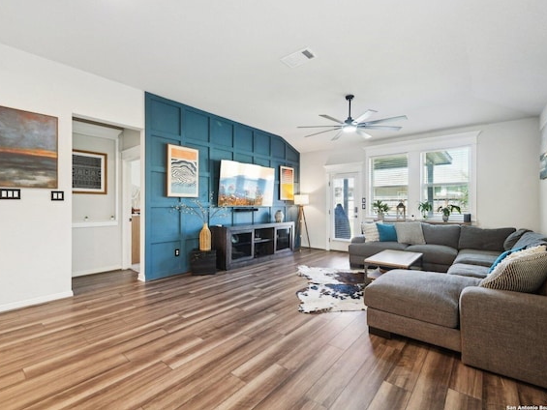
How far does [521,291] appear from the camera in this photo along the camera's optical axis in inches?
75.0

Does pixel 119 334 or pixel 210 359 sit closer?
pixel 210 359

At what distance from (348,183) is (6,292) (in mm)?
6239

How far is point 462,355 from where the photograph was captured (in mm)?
1952

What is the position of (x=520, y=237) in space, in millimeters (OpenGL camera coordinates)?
(3565, -469, -3771)

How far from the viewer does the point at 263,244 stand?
5852mm

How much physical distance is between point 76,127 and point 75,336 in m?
3.65

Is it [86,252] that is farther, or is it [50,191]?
[86,252]

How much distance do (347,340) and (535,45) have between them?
3.25 m

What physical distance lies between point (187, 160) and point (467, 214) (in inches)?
207

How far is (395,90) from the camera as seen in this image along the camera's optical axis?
383 cm

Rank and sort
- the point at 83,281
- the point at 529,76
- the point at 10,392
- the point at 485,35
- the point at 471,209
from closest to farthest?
the point at 10,392 → the point at 485,35 → the point at 529,76 → the point at 83,281 → the point at 471,209

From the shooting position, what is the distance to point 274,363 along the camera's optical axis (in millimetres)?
2028

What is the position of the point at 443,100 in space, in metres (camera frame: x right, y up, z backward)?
(2.68, 1.65, -4.13)

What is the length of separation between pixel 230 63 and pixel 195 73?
59 cm

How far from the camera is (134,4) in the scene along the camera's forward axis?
2344mm

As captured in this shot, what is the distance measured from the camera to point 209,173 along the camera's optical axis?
5.12 m

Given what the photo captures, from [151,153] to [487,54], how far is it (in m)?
4.54

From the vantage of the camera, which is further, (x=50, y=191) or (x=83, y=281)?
(x=83, y=281)

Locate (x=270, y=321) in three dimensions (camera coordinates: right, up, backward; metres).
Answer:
(-0.03, -1.20, -2.75)

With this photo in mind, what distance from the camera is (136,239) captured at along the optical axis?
5.44 metres

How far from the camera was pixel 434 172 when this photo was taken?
549cm

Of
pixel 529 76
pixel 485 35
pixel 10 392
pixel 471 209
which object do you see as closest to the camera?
pixel 10 392
